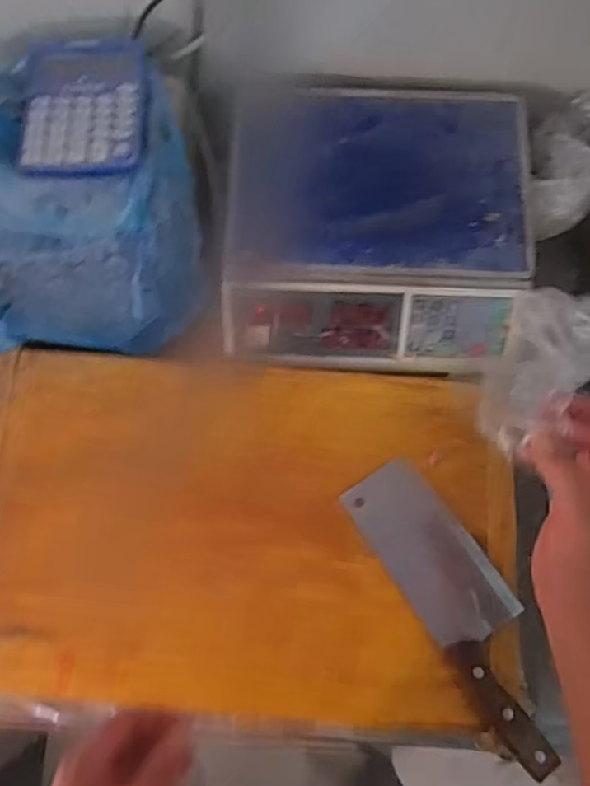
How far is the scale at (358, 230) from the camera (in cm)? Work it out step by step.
Opposite edges: (224, 238), (533, 238)
True span ≈ 34.2 cm
Span in pixels = 533 − 224 = 309 px
Focal length ≈ 580 px
Distance = focal length × true span ÷ span in pixels = 580 × 34.2 ÷ 309 = 64.2 cm
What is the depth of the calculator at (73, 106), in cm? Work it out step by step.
Opposite edges: (80, 41), (80, 175)
True span ≈ 13.4 cm
Span in pixels = 175 − 41 = 134 px
Distance = focal length × true span ÷ span in pixels = 580 × 13.4 ÷ 134 = 58.0 cm
